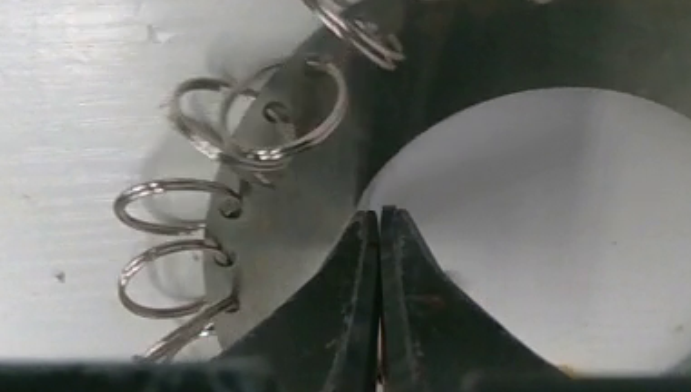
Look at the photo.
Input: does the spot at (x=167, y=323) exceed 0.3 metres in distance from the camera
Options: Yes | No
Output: No
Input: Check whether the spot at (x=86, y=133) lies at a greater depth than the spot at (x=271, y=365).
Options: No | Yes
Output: Yes
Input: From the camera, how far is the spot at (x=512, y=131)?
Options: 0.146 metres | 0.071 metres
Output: 0.146 metres
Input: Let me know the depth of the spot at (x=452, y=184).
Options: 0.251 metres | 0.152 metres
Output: 0.152 metres
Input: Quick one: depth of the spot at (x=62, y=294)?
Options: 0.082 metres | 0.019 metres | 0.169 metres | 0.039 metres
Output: 0.169 metres
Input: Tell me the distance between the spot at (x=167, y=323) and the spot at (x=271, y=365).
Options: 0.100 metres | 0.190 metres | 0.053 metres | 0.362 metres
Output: 0.100 metres
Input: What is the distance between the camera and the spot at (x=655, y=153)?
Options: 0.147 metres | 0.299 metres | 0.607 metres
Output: 0.147 metres
